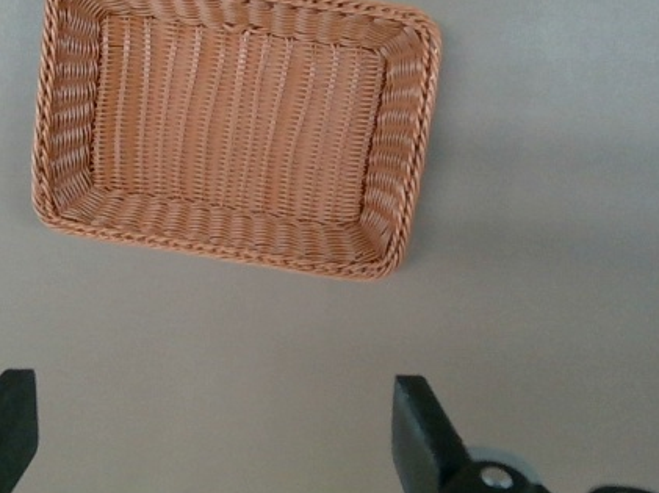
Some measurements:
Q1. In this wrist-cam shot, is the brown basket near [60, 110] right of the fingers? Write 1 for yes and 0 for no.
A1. 0

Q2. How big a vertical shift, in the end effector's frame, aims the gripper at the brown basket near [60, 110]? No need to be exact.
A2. Up: 4 inches

